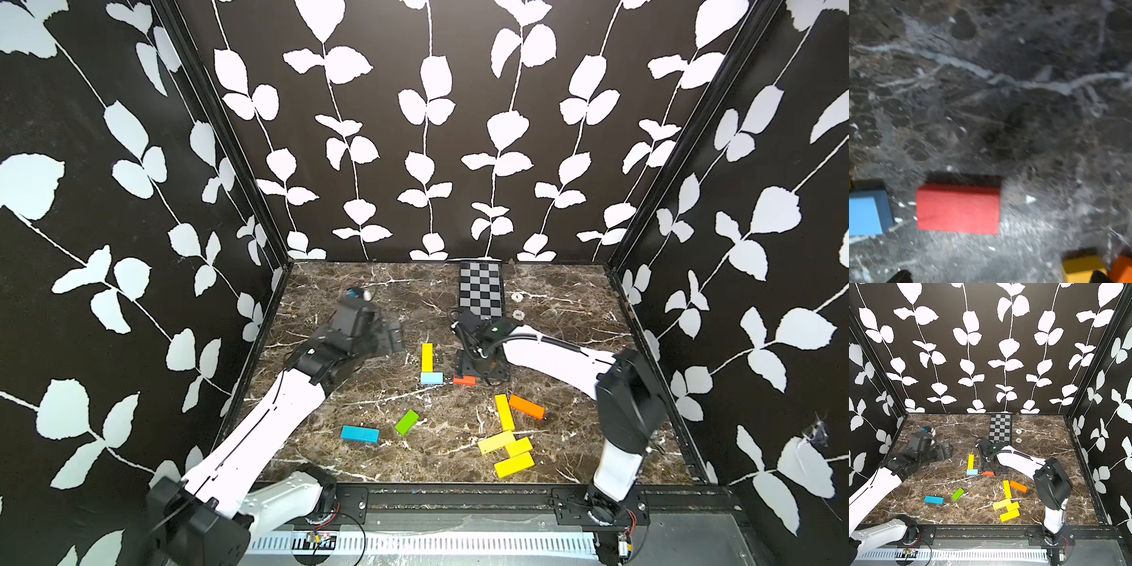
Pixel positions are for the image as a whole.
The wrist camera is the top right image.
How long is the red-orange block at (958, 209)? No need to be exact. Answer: About 60 millimeters.
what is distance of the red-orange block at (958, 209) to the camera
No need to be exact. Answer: Somewhere near 135 millimeters.
